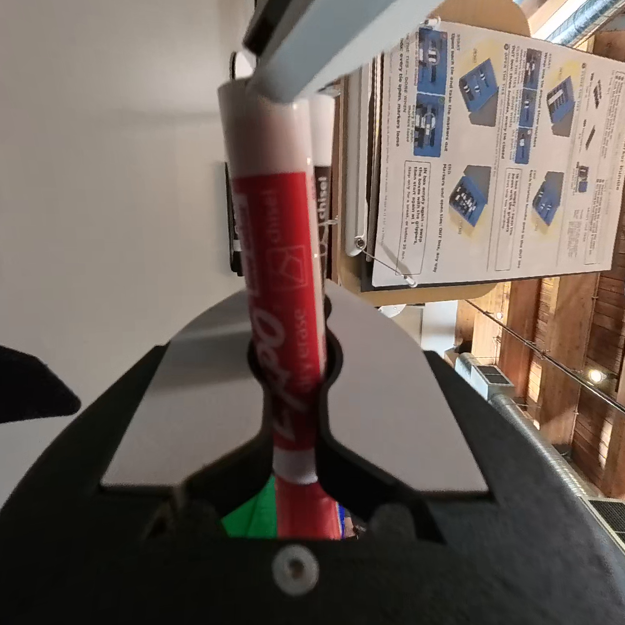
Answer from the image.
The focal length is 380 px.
> Report the depth value at the red marker seen at column 275, row 245.
78 mm
> The clipboard seen at column 507, row 166 is less than 240 mm from camera, true? Reply YES or NO.
NO
> Please identify which of the point at column 605, row 337 and the point at column 401, row 77 is nearest the camera.
the point at column 401, row 77
> how about the point at column 86, row 298, is it farther than 100 mm from the camera
Reply YES or NO.
YES
> how far apart the point at column 366, row 368 and the point at column 177, row 497
48 mm
> For this image, determine the depth of the point at column 177, row 497.
63 mm
> Of the point at column 366, row 368 and the point at column 501, row 562, which has the smaller depth?
the point at column 501, row 562
